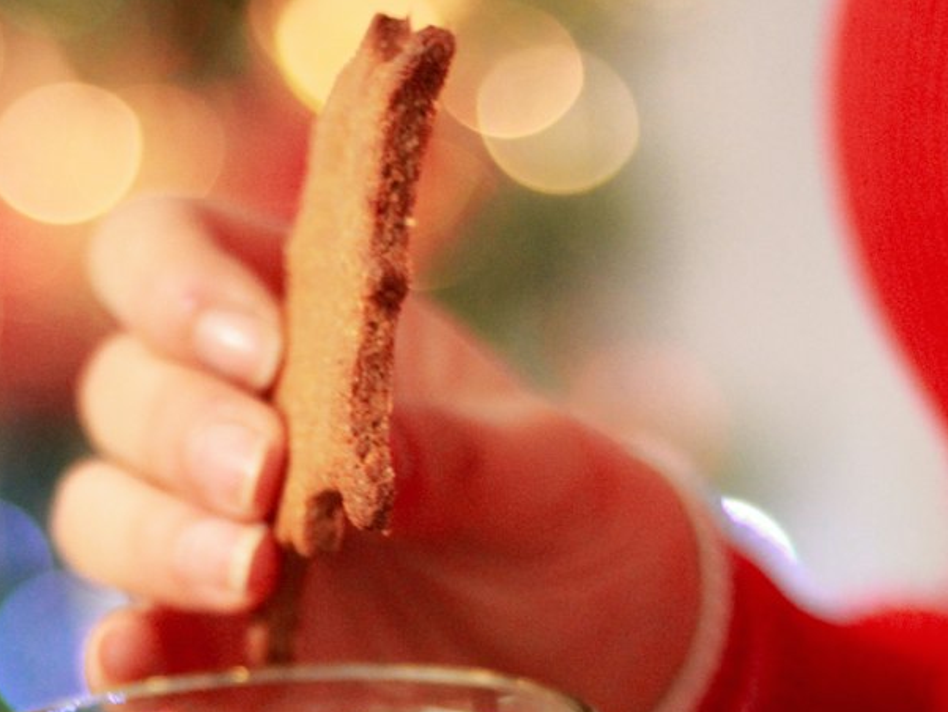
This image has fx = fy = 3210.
Based on the photo, the length of the gingerbread cookie at (x=347, y=293) is estimated at 9.0 cm.
Seen from the camera, the gingerbread cookie at (x=347, y=293) lies at a depth of 44.3 cm.
